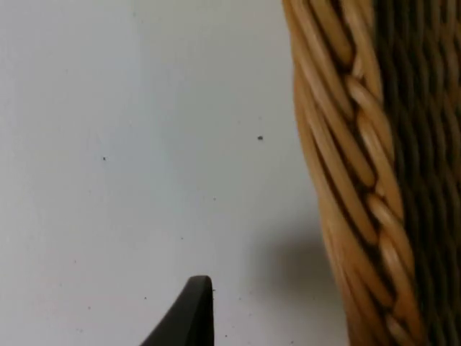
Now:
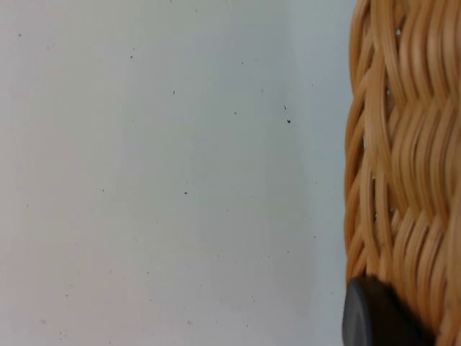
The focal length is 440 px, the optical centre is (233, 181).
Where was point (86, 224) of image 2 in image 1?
[85, 225]
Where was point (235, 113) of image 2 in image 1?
out of view
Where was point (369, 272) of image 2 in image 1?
on the gripper
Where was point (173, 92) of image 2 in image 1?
out of view
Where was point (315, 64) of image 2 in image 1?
out of view
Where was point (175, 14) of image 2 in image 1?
out of view
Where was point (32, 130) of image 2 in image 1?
out of view
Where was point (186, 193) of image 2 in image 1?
[264, 139]
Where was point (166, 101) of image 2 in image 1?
out of view
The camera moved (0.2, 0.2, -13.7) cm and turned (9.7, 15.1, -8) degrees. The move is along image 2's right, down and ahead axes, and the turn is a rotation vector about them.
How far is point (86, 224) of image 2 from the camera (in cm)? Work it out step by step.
Match in image 1: (85, 225)
Lens distortion: small
Corrected for the turn = (85, 225) rotated by (-9.7, -15.1, 8) degrees = (-79, 280)
Disparity in x = -79 - 86 = -165 px
Pixels from centre = -79 - 233 = -312 px
Depth = (focal length * move right - pixels from centre * move ahead) / disparity = (440 * 0.2 - (-312) * (-13.7)) / (-165) = (88 - 4274.4) / (-165) = -4186.4 / (-165) = 25.4 cm
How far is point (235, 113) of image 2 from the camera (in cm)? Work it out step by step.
Match in image 1: out of view, so can't triangulate
Depth by eye ≈ 29.8 cm
